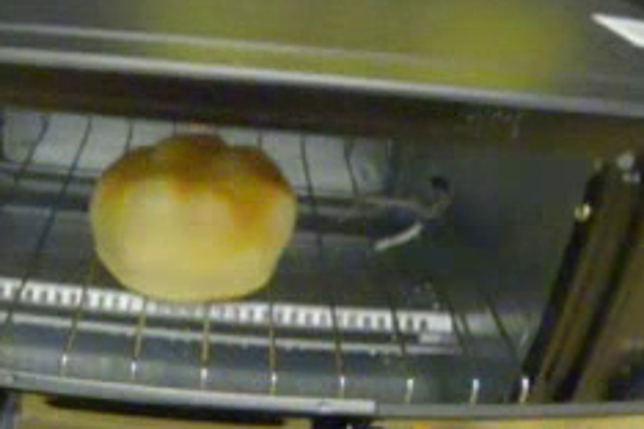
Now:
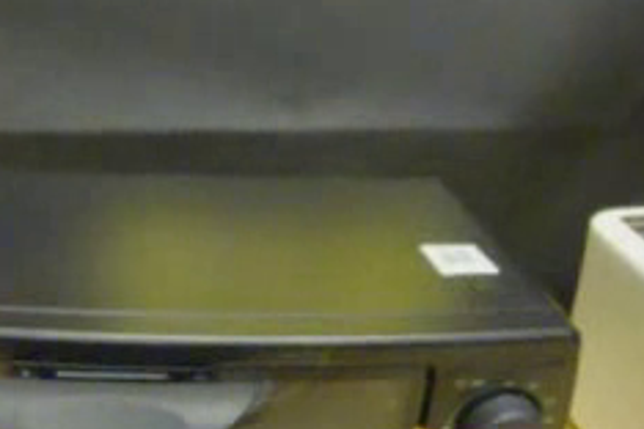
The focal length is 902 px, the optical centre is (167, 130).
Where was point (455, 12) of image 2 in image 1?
out of view
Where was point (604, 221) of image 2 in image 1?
out of view
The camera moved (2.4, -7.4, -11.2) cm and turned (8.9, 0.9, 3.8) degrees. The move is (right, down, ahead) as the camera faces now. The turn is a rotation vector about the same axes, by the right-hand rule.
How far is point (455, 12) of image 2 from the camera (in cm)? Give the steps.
Same point in image 1: out of view, so can't triangulate
Depth by eye ≈ 72.6 cm
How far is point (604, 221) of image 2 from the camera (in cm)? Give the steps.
Same point in image 1: out of view, so can't triangulate
Depth by eye ≈ 54.5 cm
